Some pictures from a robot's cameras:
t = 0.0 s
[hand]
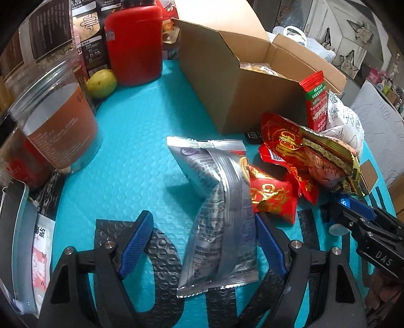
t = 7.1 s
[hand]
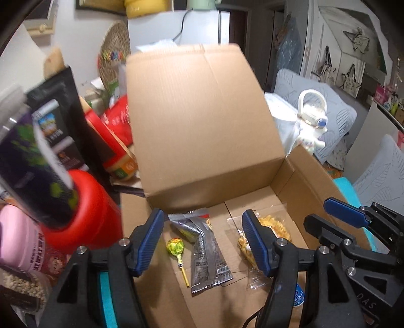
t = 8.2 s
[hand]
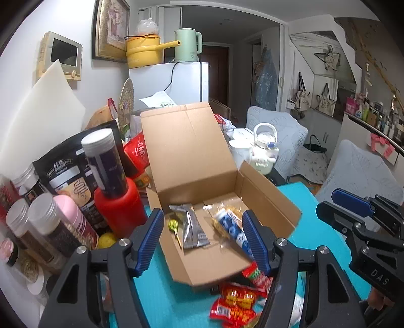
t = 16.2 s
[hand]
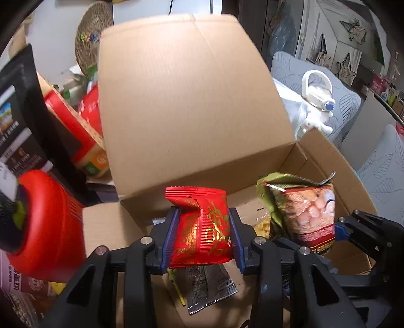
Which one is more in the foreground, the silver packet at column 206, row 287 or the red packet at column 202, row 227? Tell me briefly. The red packet is in front.
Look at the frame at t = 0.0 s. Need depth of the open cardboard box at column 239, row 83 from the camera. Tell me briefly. Estimated at 12.0cm.
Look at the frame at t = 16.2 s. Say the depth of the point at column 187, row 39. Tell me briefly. I'd say 14.9cm.
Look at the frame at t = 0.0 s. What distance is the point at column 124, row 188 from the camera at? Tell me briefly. The point at column 124, row 188 sits about 13.3cm away.
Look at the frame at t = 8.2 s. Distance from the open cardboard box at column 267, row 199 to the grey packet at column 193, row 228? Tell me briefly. About 18.8cm, straight-line.
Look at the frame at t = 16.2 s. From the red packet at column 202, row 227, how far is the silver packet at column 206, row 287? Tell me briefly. Somewhere around 9.3cm.
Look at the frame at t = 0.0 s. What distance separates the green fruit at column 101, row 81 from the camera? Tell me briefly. The camera is 18.3cm from the green fruit at column 101, row 81.
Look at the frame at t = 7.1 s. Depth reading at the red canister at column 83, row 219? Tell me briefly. About 10.6cm.
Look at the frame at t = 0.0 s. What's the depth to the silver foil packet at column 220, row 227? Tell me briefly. Depth: 8.3cm.
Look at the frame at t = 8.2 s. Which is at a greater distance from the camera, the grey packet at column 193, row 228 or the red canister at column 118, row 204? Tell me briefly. The grey packet sits farther back.
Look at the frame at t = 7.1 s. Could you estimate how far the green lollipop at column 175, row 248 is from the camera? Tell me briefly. Its depth is about 20.2cm.
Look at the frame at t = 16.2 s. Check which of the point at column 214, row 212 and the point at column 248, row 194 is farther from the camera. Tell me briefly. The point at column 248, row 194 is deeper.
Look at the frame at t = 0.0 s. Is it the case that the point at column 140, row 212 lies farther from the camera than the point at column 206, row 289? Yes
